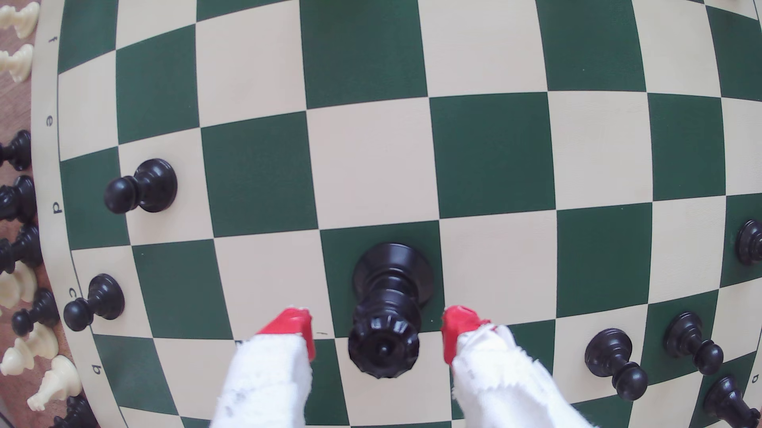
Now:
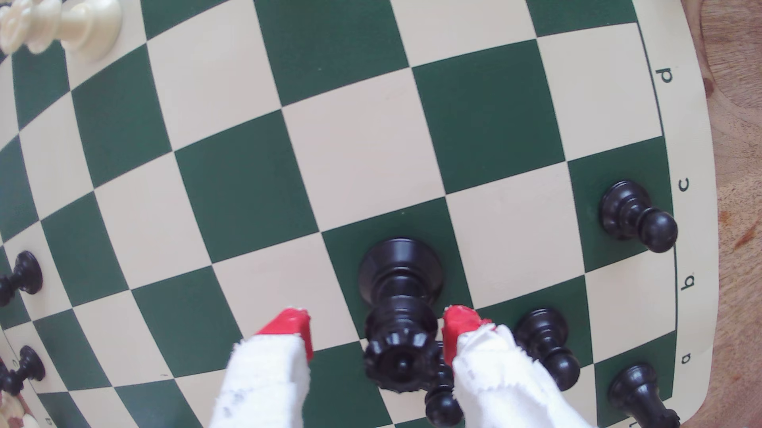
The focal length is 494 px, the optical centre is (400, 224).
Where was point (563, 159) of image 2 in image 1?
[723, 195]
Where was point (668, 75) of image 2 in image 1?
out of view
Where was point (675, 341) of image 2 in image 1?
[753, 360]
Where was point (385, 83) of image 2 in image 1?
[626, 99]
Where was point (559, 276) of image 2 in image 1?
[702, 288]
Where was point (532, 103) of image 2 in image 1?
[712, 146]
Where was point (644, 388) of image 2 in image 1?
[733, 394]
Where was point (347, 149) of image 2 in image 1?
[590, 144]
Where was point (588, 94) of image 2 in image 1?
[743, 149]
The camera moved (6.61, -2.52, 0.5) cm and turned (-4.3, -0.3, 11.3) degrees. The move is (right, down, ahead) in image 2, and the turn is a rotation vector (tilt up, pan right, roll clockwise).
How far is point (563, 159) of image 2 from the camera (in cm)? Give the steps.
In image 1: (723, 195)
Lens distortion: too large to triangulate
Depth by eye: about 13.2 cm
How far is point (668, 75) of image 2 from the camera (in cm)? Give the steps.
In image 1: out of view, so can't triangulate
Depth by eye: about 12.4 cm
